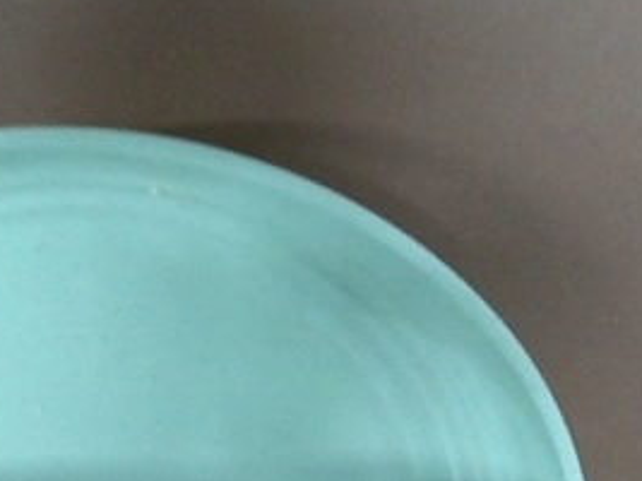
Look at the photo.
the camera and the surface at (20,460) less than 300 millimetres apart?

yes

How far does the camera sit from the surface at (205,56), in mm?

165

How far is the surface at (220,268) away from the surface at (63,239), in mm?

29

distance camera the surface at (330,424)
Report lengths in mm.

184

